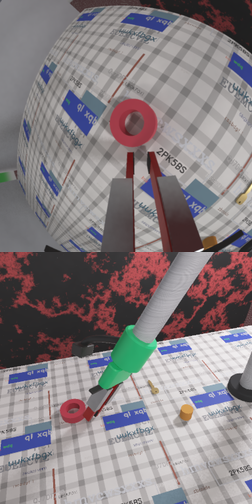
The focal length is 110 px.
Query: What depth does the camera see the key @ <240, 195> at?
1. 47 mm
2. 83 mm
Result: 2.
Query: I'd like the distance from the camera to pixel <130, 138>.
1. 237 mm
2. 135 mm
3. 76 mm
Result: 2.
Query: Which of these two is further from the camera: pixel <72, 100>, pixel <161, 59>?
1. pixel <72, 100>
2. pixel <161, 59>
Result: 1.
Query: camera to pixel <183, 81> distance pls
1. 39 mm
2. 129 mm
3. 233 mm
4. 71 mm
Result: 2.
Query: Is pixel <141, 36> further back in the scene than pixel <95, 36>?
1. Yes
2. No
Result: 2.
